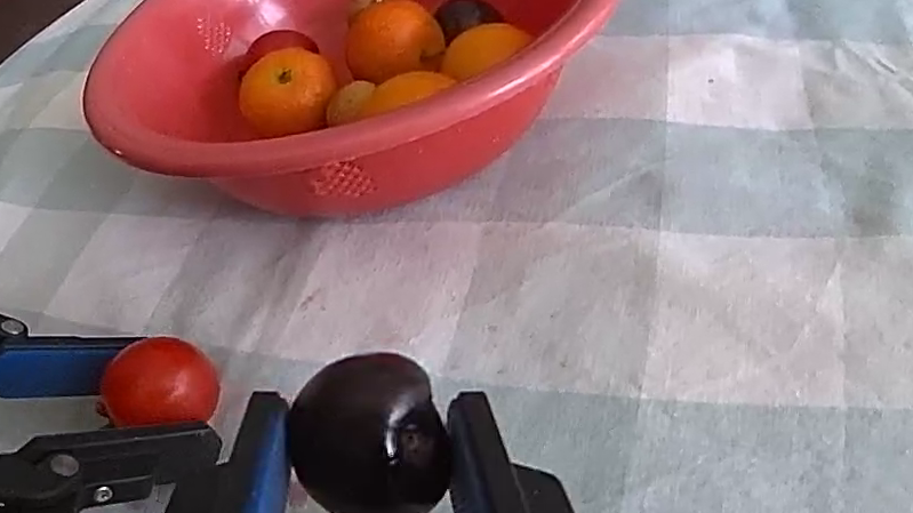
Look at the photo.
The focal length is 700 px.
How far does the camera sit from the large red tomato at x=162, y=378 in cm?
18.2 cm
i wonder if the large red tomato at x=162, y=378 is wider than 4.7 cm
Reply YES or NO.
NO
